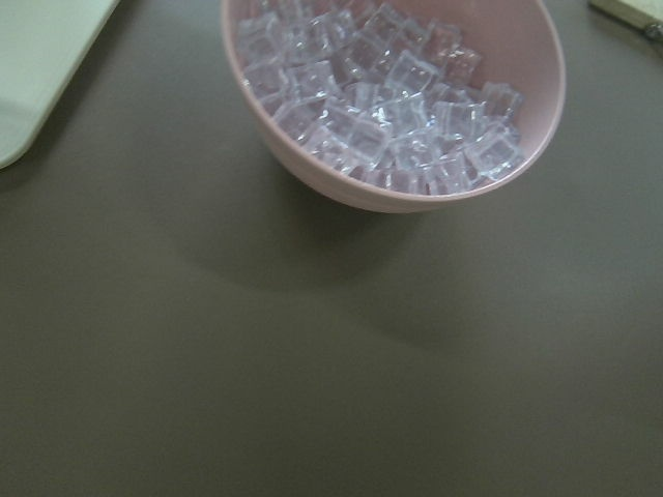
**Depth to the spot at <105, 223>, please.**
28.9 centimeters.

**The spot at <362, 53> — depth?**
30.7 centimeters.

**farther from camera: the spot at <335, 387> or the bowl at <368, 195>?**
The spot at <335, 387>.

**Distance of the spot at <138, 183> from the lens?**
30.2 centimeters.

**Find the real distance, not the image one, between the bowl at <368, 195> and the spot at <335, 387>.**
11.8 centimeters.

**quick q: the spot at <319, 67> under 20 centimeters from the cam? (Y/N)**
N.

